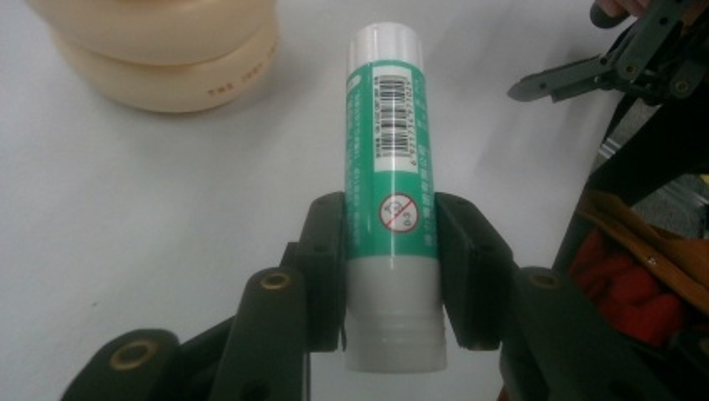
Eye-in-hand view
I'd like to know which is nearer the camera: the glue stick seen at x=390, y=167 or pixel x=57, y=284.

glue stick seen at x=390, y=167

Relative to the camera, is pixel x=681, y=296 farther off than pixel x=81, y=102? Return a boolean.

True

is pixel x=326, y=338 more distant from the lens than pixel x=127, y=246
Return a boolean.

False

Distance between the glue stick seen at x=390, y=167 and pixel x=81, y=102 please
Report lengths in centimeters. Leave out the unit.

16.5

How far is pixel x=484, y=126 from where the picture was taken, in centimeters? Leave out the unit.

22.3

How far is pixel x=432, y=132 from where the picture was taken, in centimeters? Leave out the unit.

21.2

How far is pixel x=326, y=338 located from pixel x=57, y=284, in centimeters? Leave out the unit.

12.9

